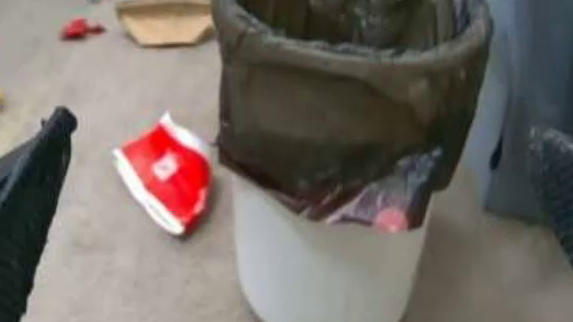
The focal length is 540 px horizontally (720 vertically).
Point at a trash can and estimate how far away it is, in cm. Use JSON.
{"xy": [354, 52], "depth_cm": 39.3}
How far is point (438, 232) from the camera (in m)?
0.68
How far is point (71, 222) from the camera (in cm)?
66.7
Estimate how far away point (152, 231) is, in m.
0.66
